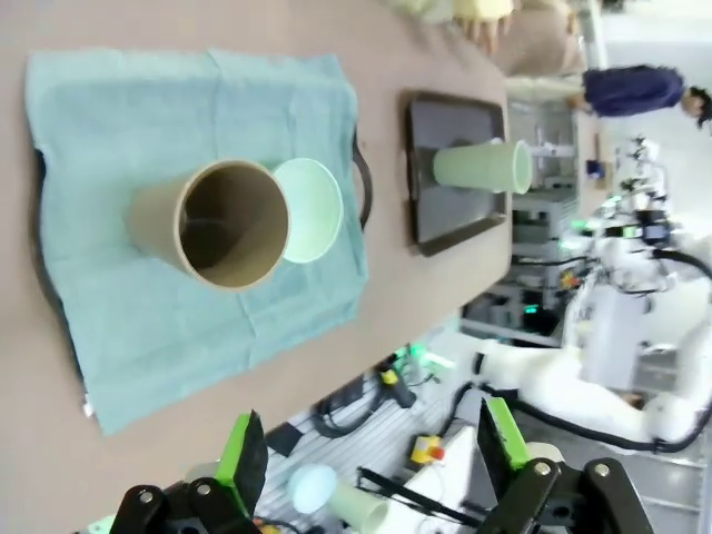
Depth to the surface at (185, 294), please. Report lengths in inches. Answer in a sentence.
The range from the camera to the surface at (185, 294) is 15.4 in.
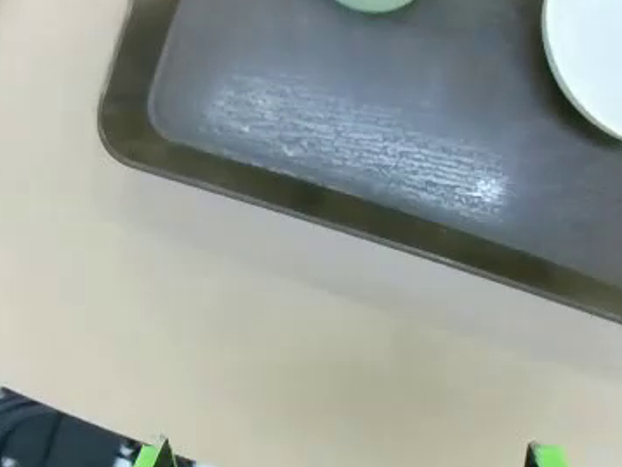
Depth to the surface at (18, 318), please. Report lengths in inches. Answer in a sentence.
The range from the camera to the surface at (18, 318) is 14.5 in.
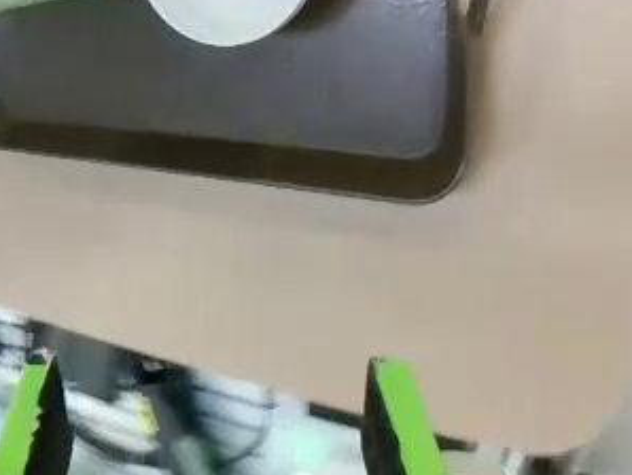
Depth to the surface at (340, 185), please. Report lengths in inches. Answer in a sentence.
The range from the camera to the surface at (340, 185) is 17.6 in.
